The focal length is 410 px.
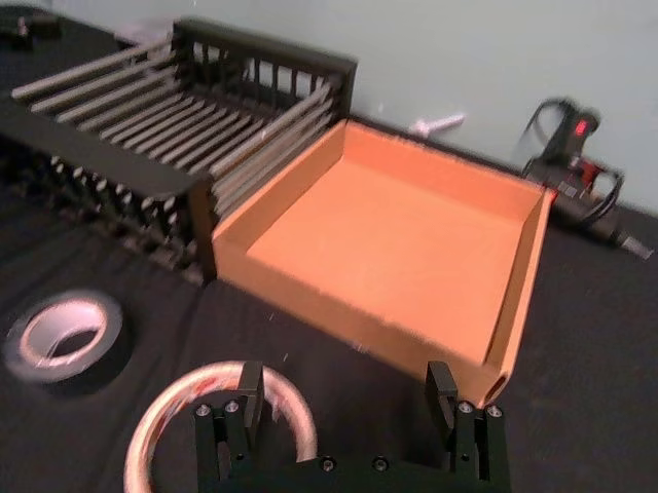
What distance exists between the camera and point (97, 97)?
40.6 centimetres

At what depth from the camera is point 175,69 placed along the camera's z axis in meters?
0.452

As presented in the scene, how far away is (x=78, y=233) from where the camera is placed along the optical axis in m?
0.311

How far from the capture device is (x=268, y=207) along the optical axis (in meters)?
0.320

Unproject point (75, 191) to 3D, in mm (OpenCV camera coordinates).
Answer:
(-194, -46, 304)

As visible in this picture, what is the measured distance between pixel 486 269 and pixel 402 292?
78mm

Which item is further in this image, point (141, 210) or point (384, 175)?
point (384, 175)

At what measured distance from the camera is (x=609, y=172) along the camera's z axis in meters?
0.364

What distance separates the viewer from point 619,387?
10.04 inches

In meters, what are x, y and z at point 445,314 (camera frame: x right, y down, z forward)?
(0.081, 0.044, 0.286)

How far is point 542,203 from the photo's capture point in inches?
12.97

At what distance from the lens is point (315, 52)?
1.315 ft

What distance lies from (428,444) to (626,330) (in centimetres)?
18.2

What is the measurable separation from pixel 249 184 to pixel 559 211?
27.0 centimetres

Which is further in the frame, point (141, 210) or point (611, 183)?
point (611, 183)

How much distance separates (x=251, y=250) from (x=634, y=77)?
0.368 meters

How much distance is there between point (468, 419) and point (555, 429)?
4.75 inches

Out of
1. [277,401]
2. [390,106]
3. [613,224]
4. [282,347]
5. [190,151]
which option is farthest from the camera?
[390,106]

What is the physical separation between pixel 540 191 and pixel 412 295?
0.508ft

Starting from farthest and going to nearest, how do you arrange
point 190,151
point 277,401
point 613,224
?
point 190,151 → point 613,224 → point 277,401

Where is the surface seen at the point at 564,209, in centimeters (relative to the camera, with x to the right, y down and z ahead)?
(20.6, -3.8, 35.4)

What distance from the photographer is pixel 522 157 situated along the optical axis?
444 millimetres
